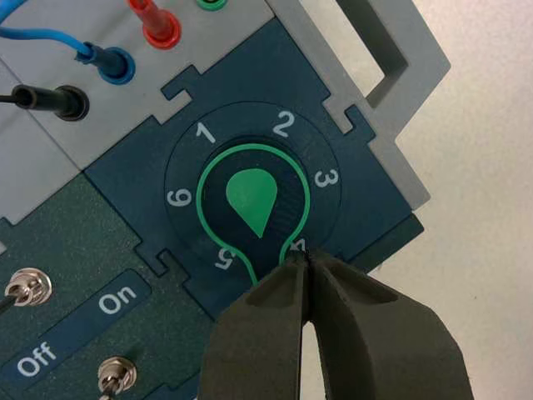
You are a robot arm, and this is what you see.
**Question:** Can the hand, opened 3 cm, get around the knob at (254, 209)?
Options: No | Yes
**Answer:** No

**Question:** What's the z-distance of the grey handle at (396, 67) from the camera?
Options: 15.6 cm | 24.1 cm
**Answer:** 15.6 cm

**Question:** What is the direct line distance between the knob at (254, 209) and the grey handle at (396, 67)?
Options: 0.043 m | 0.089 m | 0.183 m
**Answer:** 0.089 m

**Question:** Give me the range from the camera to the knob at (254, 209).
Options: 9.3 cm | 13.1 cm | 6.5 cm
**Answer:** 13.1 cm

